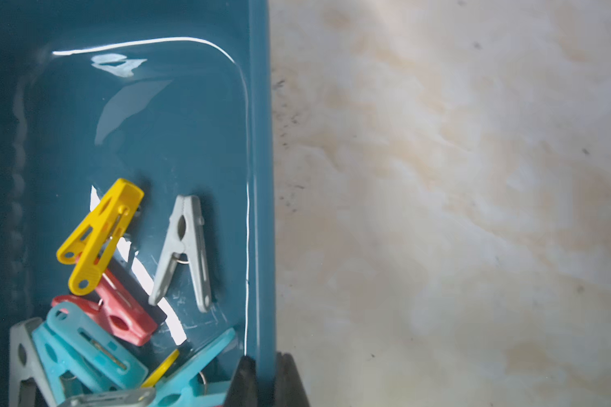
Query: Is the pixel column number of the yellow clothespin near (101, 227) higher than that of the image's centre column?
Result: No
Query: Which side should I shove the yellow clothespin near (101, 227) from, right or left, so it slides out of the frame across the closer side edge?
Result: Right
